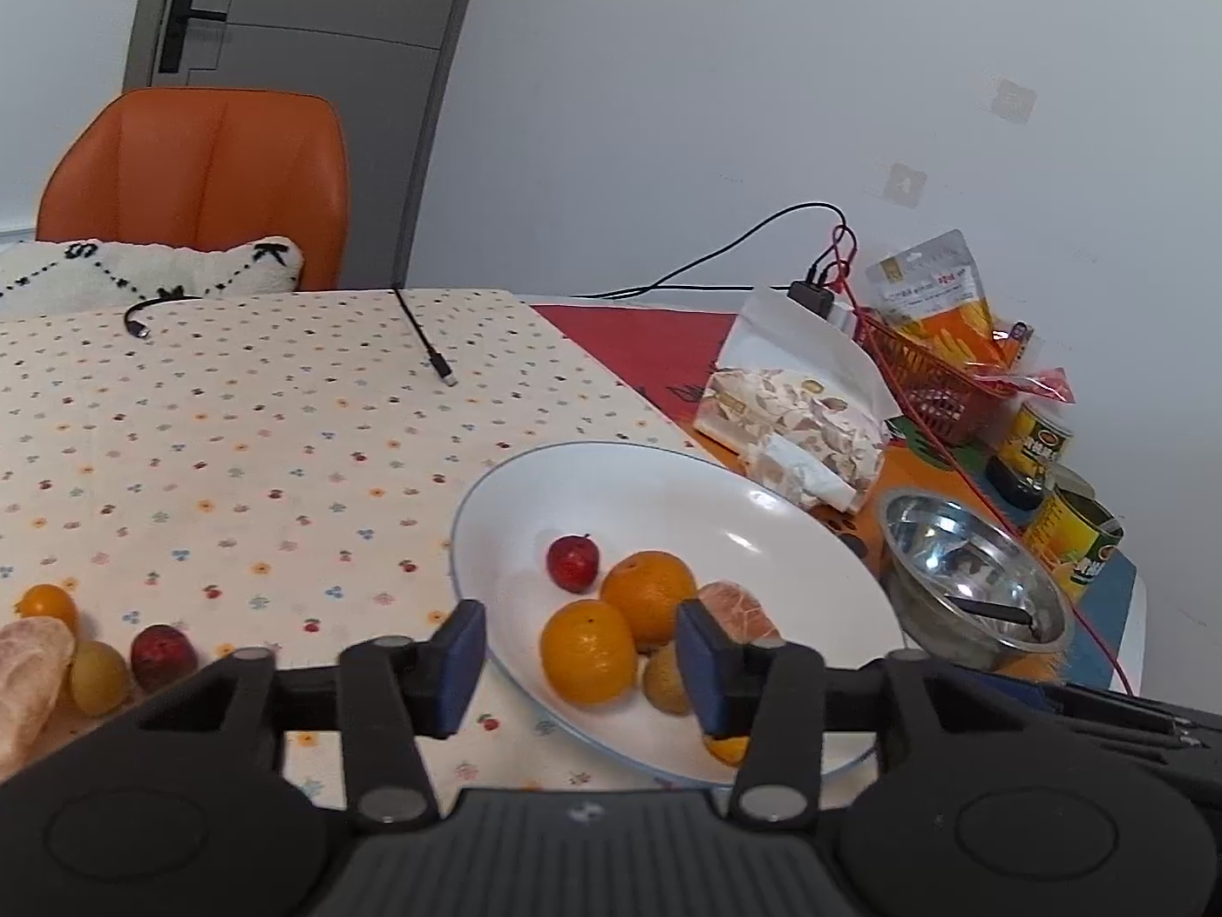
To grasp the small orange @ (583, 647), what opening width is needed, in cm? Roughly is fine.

About 3 centimetres, judging by the image.

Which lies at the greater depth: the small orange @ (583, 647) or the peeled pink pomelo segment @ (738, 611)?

The peeled pink pomelo segment.

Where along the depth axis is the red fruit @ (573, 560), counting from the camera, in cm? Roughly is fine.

Close to 28 centimetres.

